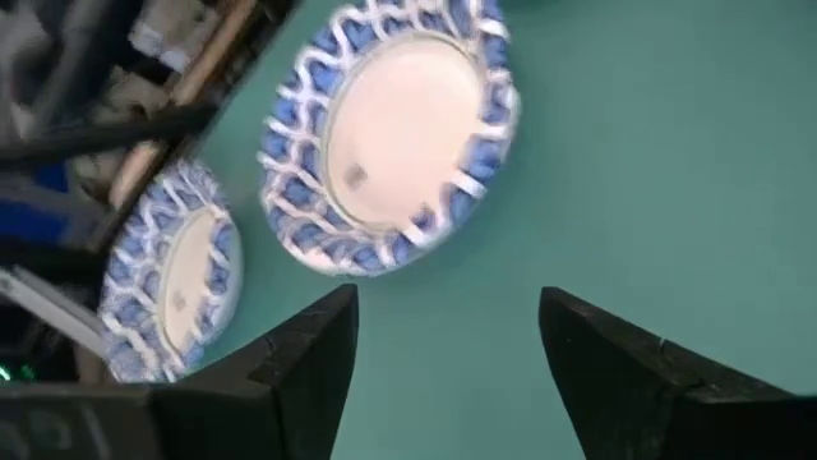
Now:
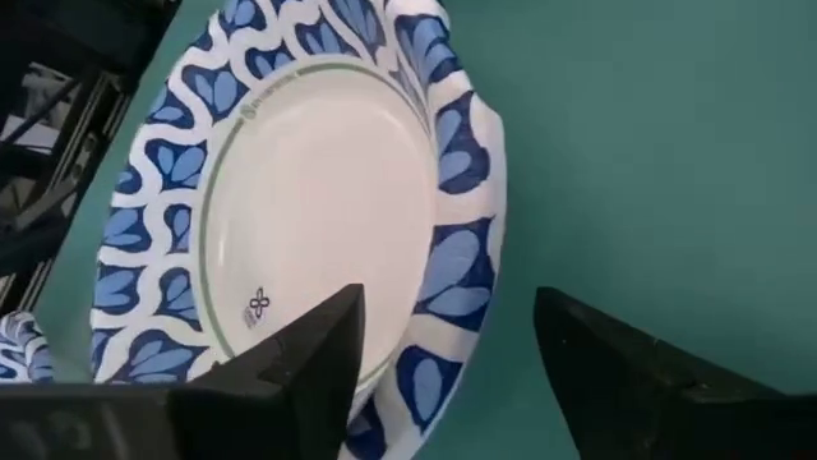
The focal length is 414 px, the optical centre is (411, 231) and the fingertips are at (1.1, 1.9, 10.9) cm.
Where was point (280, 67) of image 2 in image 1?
[404, 32]
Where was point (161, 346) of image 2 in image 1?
[302, 188]
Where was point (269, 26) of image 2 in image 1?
[406, 7]
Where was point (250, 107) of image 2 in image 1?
[379, 53]
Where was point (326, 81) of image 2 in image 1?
[430, 46]
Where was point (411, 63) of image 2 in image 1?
[484, 54]
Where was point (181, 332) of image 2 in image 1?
[311, 183]
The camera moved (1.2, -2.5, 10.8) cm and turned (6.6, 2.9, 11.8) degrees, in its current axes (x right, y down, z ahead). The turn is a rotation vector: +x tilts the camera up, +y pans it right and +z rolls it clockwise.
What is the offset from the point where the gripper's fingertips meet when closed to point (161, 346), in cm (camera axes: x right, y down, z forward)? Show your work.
Same point in image 1: (302, 188)
Lens distortion: small
Without the rotation = (302, 188) rotated by (-6.6, -2.9, -11.8) degrees = (278, 261)
Shift in x = 278 - 161 = 117 px
Pixels from centre = 278 - 411 = -133 px
Depth = (focal length * move right - pixels from centre * move ahead) / shift = (414 * 1.2 - (-133) * 10.8) / 117 = (496.8 - (-1436.4)) / 117 = 1933.2 / 117 = 16.5 cm
Right of the camera = (x - centre x) * depth / focal length = (161 - 411) * 16.5 / 414 = -10.0 cm
Down from the camera = (y - centre y) * depth / focal length = (346 - 231) * 16.5 / 414 = 4.6 cm
Offset = (right, down, depth) - fingertips = (-10.0, 4.6, 16.5) - (1.1, 1.9, 10.9) = (-11.1, 2.7, 5.6) cm
Between the fingers? no
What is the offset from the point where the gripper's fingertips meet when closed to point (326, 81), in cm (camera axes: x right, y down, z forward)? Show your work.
Same point in image 1: (430, 46)
Lens distortion: small
Without the rotation = (430, 46) rotated by (-6.6, -2.9, -11.8) degrees = (377, 102)
Shift in x = 377 - 326 = 51 px
Pixels from centre = 377 - 411 = -34 px
Depth = (focal length * move right - pixels from centre * move ahead) / shift = (414 * 1.2 - (-34) * 10.8) / 51 = (496.8 - (-367.2)) / 51 = 864 / 51 = 16.9 cm
Right of the camera = (x - centre x) * depth / focal length = (326 - 411) * 16.9 / 414 = -3.5 cm
Down from the camera = (y - centre y) * depth / focal length = (81 - 231) * 16.9 / 414 = -6.1 cm
Offset = (right, down, depth) - fingertips = (-3.5, -6.1, 16.9) - (1.1, 1.9, 10.9) = (-4.6, -8.0, 6.0) cm
Between the fingers? no
